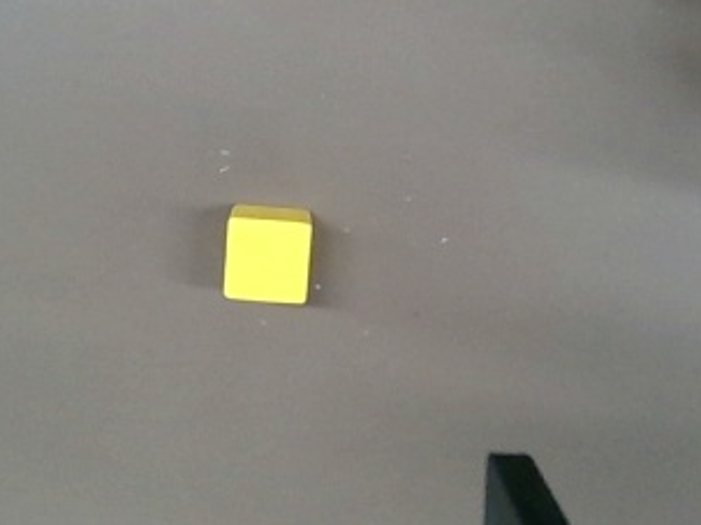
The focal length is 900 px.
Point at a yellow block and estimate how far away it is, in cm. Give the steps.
Pixel: (267, 262)
Endpoints: (227, 251), (308, 257)
Size in pixels = √((308 − 227)² + (257 − 251)²) = 81 px
Physical size ≈ 4.8 cm
Depth = focal length × physical size ÷ size in pixels = 900 × 4.8 ÷ 81 = 53.3 cm
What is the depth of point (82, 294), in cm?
59.1
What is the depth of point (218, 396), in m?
0.60
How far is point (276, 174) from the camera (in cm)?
57.9
